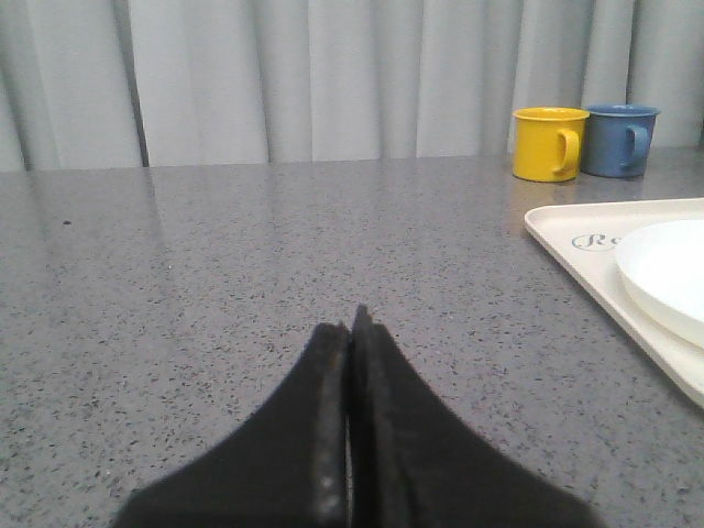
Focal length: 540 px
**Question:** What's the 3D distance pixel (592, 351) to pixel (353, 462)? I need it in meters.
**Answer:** roughly 0.221 m

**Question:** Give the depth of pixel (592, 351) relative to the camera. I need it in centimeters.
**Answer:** roughly 27.8 cm

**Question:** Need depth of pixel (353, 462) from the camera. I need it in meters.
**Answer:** roughly 0.095 m

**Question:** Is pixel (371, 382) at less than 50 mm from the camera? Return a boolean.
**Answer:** false

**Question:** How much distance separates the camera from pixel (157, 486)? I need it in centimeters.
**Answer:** roughly 6.1 cm

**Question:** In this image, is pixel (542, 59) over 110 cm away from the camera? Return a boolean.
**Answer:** false

